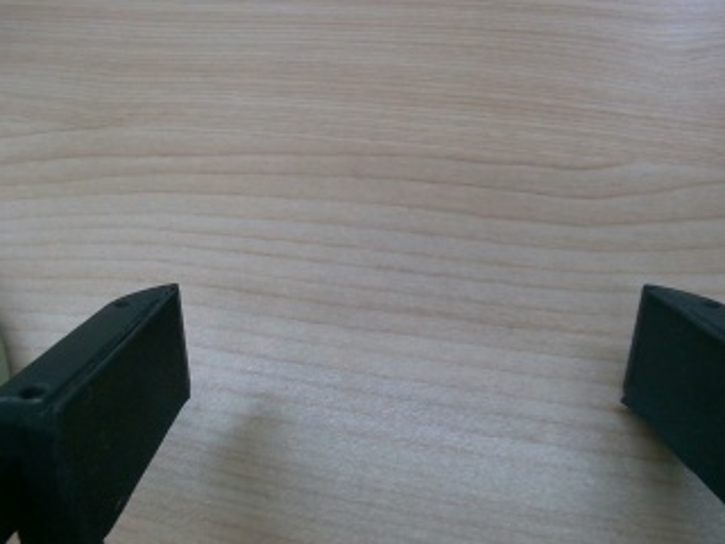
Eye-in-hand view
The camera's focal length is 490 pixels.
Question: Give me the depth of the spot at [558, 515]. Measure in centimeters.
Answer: 9.0

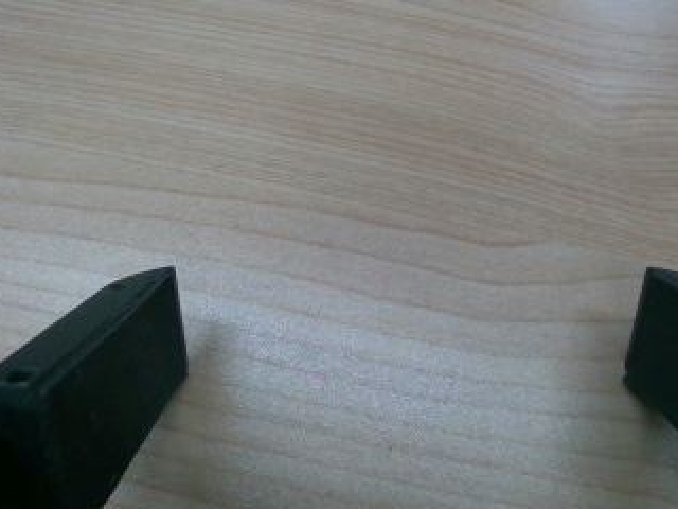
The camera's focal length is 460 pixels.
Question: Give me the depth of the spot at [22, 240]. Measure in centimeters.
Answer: 11.4

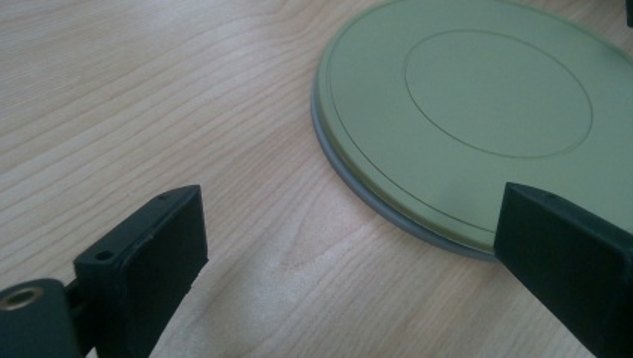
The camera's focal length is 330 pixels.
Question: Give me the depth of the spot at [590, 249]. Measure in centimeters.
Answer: 6.3

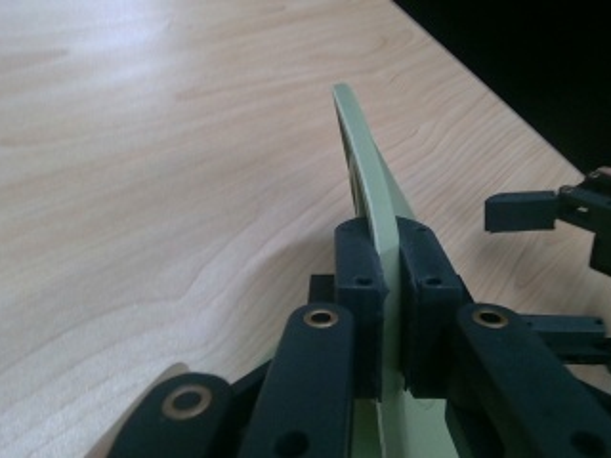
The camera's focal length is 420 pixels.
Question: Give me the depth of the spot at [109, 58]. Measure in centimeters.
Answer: 25.3

